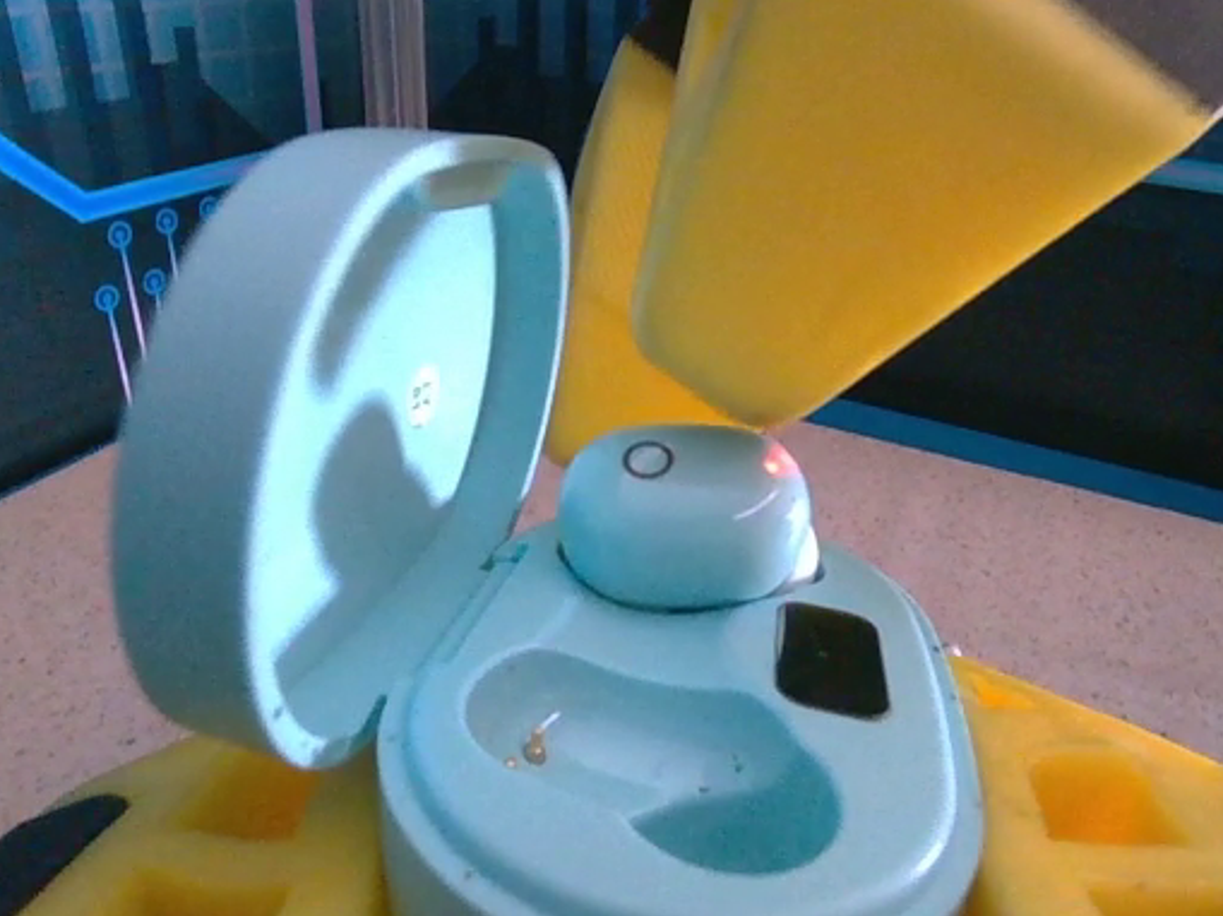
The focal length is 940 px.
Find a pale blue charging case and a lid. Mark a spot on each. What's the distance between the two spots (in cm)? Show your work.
Pale blue charging case: at (695, 801), depth ≈ 5.9 cm
Lid: at (311, 441), depth ≈ 6.6 cm
Difference across the image ≈ 3.5 cm
Depth difference = 6.6 - 5.9 = 0.7 cm
Total distance = √(difference across the image² + depth difference²) = √(3.5² + 0.7²) = 3.6 cm
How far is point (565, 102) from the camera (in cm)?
75.8
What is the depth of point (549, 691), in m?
0.065
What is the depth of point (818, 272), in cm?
6.8
